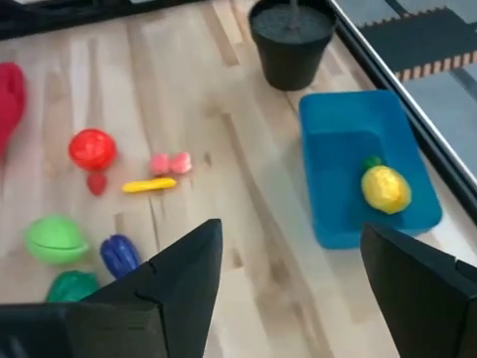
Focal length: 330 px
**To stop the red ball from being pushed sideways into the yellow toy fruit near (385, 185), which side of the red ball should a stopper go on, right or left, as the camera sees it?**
Right

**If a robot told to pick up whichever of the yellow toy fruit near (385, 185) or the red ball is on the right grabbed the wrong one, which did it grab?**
The red ball

